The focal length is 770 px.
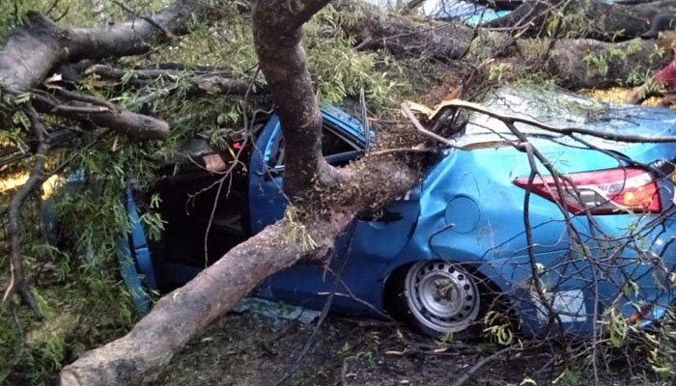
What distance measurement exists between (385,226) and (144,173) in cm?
127

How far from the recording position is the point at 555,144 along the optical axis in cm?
371

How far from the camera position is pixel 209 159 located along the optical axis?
4191 millimetres

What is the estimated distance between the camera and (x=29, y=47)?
3365 mm

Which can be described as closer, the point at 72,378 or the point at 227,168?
the point at 72,378

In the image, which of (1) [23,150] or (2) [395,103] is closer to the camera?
(1) [23,150]

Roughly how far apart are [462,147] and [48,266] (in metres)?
2.16

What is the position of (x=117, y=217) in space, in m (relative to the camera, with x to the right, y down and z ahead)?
(-1.11, 0.12, 3.88)

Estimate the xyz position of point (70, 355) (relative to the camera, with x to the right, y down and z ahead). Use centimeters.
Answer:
(-140, 86, 407)

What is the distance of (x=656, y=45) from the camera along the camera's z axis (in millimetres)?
5293

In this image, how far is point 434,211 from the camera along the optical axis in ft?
12.6

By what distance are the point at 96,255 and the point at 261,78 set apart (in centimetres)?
124

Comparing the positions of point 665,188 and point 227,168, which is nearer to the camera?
point 665,188

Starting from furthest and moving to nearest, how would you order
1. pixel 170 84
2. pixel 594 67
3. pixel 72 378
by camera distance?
pixel 594 67 > pixel 170 84 > pixel 72 378

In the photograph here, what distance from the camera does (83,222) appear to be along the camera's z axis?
12.9 ft

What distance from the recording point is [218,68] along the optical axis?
13.6 feet

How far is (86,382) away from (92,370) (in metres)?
0.05

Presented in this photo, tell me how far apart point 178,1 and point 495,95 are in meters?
1.83

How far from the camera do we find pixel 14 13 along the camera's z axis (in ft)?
10.8

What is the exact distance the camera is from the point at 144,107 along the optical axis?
3.89m

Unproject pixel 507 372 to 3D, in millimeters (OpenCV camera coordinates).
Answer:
(796, 846, 3637)

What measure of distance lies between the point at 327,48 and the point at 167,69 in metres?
0.90

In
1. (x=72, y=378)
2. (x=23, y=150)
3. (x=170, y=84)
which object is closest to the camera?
(x=72, y=378)
